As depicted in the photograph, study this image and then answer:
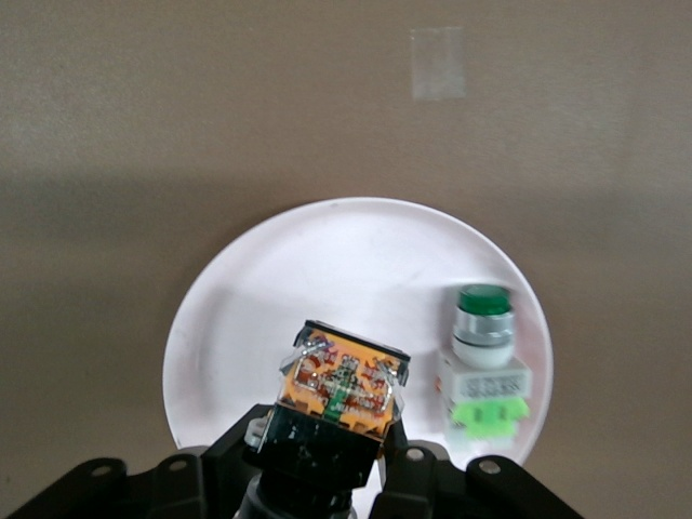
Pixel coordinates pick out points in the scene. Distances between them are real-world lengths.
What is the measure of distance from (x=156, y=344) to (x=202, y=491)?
0.126m

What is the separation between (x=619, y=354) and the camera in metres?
0.222

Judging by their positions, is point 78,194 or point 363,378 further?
point 78,194

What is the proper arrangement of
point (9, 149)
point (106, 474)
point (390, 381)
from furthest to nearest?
point (9, 149) > point (390, 381) > point (106, 474)

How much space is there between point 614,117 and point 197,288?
0.208 meters

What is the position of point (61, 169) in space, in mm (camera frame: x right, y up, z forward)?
(-127, 42, 183)

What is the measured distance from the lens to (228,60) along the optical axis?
0.178 metres

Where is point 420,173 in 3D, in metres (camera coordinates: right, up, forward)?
(0.033, 0.042, 0.194)

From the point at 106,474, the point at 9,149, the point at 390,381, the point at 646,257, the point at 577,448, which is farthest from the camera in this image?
the point at 577,448

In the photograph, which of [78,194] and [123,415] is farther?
[123,415]

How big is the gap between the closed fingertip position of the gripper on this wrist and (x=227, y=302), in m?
0.072

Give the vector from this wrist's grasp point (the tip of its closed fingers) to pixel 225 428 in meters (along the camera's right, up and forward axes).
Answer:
(-0.053, -0.021, 0.048)

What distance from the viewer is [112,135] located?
182mm

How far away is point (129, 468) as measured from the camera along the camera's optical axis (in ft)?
0.722

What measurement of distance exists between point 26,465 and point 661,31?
1.217ft

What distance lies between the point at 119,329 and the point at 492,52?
0.216 m

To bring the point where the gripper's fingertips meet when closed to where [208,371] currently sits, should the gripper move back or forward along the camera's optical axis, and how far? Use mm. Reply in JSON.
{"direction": "forward", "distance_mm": 40}

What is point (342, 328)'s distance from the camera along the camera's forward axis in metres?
0.205

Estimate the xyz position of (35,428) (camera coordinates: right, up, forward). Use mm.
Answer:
(-159, -83, 211)

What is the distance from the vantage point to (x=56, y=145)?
18.1cm

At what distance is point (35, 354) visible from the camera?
202 millimetres

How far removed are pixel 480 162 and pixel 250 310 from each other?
0.129m

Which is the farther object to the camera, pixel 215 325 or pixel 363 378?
pixel 215 325

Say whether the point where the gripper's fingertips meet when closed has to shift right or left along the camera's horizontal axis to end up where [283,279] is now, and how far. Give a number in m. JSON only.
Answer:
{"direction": "left", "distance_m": 0.021}

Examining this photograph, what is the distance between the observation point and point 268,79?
0.592 feet

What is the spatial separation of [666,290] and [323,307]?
0.582 ft

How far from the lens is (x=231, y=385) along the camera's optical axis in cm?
20.8
